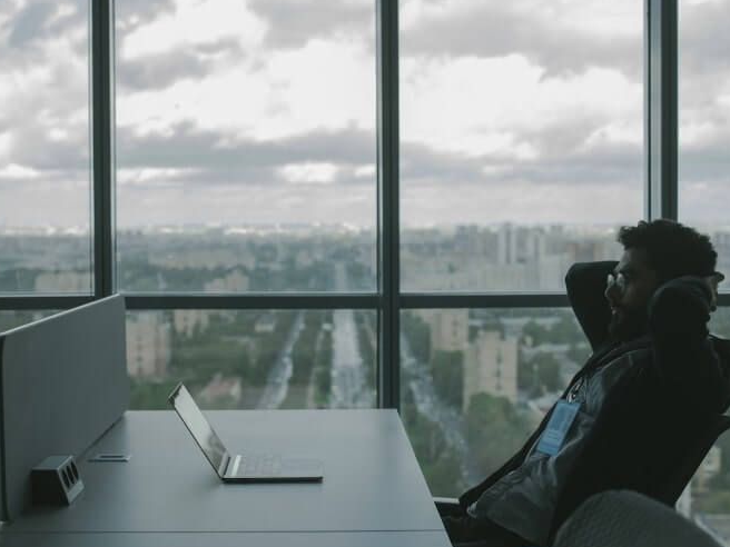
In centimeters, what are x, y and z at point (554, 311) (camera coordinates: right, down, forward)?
(84, 17, 373)

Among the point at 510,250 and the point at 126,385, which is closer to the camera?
the point at 126,385

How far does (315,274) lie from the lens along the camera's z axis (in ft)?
12.1

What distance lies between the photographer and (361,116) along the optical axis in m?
3.71

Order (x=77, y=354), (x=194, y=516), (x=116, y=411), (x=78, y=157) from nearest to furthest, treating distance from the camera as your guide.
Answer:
(x=194, y=516) < (x=77, y=354) < (x=116, y=411) < (x=78, y=157)

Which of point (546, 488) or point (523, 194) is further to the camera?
point (523, 194)

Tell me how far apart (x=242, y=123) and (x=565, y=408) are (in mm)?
2087

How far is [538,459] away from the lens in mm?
2202

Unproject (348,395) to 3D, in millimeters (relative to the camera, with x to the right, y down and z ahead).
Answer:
(-72, 541, 3742)

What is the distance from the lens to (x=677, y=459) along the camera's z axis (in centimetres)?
187

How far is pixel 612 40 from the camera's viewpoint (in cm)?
380

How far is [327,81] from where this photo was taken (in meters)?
3.72

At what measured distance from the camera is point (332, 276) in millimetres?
3707

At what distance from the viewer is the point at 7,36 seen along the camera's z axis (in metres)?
3.66

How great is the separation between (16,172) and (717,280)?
2.92 m

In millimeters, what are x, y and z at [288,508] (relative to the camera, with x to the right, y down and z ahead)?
(-166, 511, 1828)

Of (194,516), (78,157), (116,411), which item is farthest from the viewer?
(78,157)

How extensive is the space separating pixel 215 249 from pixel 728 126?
7.79 ft

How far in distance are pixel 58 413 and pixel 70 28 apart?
7.25 feet

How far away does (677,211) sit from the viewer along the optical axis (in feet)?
12.4

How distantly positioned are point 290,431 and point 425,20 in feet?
6.75

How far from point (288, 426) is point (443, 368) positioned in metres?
1.31

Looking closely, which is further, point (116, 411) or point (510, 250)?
point (510, 250)
